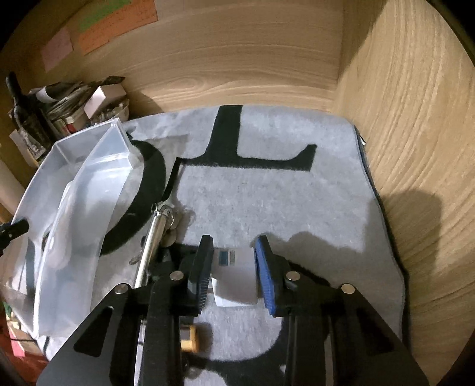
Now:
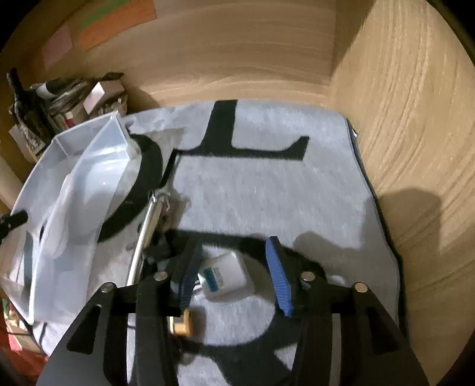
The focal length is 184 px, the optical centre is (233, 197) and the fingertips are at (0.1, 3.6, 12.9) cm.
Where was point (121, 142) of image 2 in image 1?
[123, 150]
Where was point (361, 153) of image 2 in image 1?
[369, 162]
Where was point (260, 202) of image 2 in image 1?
[267, 216]
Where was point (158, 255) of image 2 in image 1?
[163, 272]
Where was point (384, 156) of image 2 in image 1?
[393, 167]
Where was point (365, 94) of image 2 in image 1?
[374, 102]
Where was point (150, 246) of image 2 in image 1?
[155, 262]
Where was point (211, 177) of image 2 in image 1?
[217, 188]
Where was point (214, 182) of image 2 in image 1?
[219, 194]
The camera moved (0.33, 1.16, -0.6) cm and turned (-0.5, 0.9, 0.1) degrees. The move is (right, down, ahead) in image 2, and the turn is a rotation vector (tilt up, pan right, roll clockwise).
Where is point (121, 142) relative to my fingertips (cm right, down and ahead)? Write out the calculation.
Match in image 1: (123, 150)
Lens distortion: too large to triangulate
Depth ~ 21.9 cm
Right of the camera ~ -15.9 cm
Down from the camera ~ -7.8 cm
Offset = (right, down, depth) - fingertips = (-15.9, -7.8, 21.9) - (0.1, 3.6, 12.9) = (-16.0, -11.4, 9.0) cm
Would the fingertips close on that exact spot? no
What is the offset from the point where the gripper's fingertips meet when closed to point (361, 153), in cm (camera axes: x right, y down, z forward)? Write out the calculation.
Match in image 1: (369, 162)
Lens distortion: too large to triangulate
Depth ~ 19.7 cm
Right of the camera ~ 17.1 cm
Down from the camera ~ -5.9 cm
Offset = (right, down, depth) - fingertips = (17.1, -5.9, 19.7) - (0.1, 3.6, 12.9) = (17.0, -9.5, 6.8) cm
Would the fingertips close on that exact spot? no
